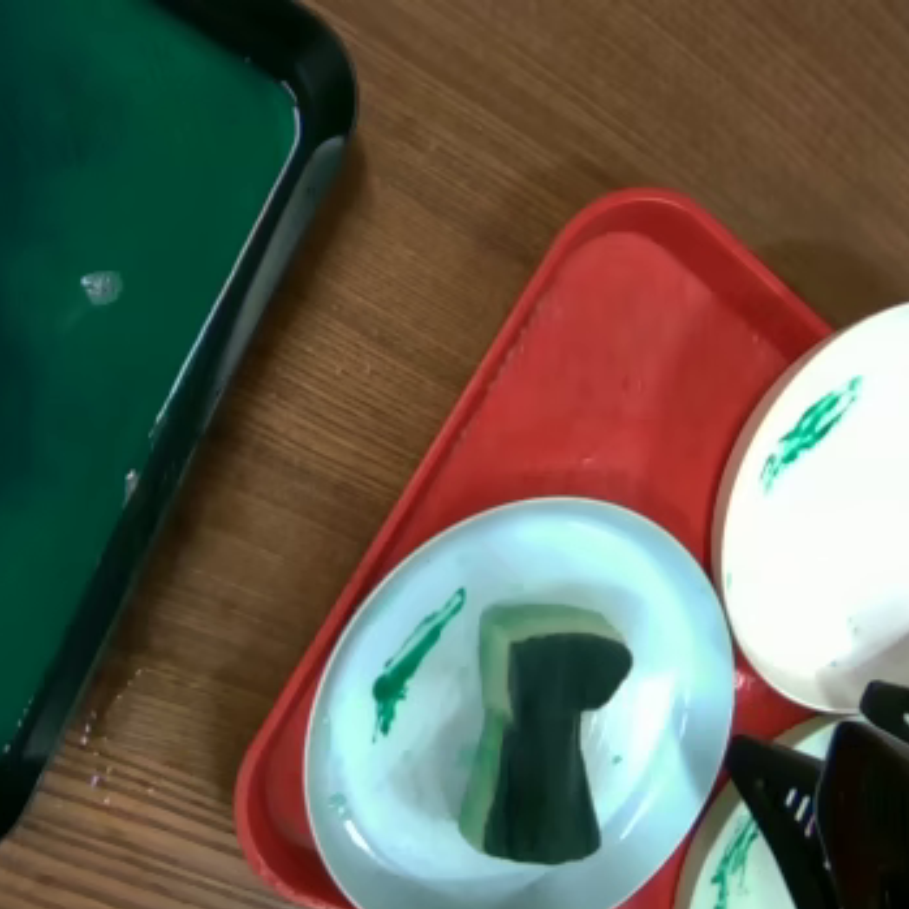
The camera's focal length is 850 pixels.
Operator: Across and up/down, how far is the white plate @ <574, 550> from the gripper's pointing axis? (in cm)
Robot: Aligning the claw with the white plate @ <574, 550> in the tool frame takes 6.9 cm to the right and 10.4 cm down.
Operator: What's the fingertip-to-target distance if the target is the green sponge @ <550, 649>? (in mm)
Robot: The green sponge @ <550, 649> is 219 mm away.
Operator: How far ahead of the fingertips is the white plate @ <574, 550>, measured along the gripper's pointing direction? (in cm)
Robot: About 21.7 cm.
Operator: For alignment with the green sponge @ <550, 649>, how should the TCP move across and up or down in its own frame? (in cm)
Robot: The gripper should go 5.5 cm to the right and 12.0 cm down.
